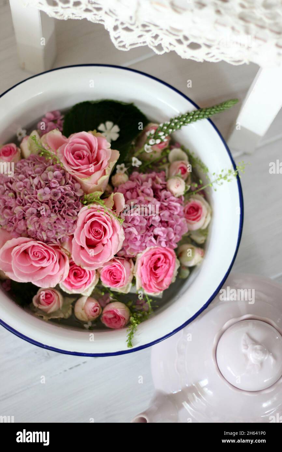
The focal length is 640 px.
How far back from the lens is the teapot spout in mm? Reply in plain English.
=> About 683 mm.
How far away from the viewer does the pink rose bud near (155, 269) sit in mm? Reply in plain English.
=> The camera is 701 mm from the pink rose bud near (155, 269).
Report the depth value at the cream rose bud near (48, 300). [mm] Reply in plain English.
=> 729 mm from the camera.
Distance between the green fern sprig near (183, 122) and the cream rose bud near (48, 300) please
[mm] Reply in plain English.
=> About 252 mm, straight-line.
